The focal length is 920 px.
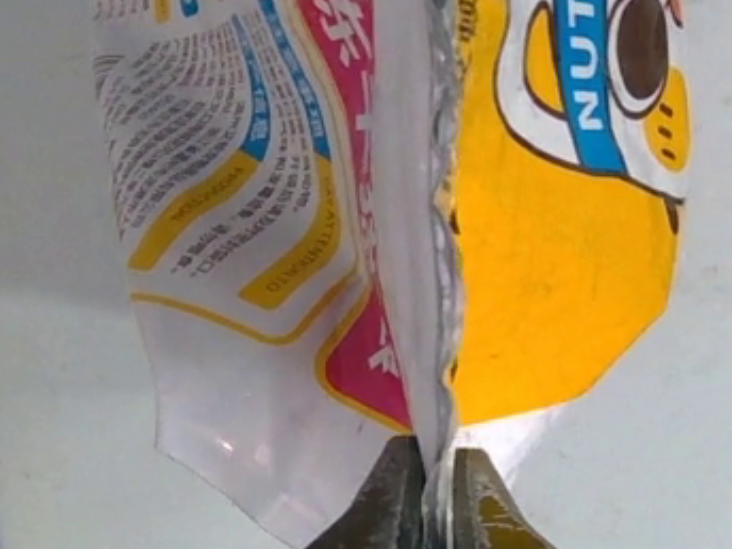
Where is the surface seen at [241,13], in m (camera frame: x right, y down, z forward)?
(-0.028, -0.059, 0.219)

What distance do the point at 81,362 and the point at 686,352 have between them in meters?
0.266

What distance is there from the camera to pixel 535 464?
1.271ft

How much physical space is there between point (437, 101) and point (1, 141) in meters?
0.335

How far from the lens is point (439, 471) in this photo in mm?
121

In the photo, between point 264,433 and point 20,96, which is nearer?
point 264,433

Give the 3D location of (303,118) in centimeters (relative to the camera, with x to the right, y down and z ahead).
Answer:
(-1.3, -3.3, 20.1)

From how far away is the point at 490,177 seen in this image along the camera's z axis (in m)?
0.163

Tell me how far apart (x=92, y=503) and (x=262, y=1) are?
296 mm

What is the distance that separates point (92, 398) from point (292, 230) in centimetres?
25.7

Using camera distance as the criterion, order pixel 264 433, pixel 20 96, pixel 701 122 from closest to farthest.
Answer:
pixel 264 433 → pixel 701 122 → pixel 20 96

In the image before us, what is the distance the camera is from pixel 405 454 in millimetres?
135

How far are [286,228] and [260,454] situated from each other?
0.049 metres

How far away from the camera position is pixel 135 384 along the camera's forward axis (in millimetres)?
419

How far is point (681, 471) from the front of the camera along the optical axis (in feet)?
1.234

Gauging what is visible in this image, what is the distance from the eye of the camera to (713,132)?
35.8 cm

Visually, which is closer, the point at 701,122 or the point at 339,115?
the point at 339,115

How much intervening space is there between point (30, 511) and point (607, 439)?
0.269 meters

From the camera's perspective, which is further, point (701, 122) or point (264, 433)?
point (701, 122)

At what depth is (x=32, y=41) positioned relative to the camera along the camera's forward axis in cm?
40.9

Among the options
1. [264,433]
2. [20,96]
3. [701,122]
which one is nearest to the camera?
[264,433]

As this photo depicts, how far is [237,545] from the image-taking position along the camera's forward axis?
419 mm

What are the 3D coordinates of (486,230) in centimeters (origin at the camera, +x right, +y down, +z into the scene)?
(2.2, -0.8, 16.4)
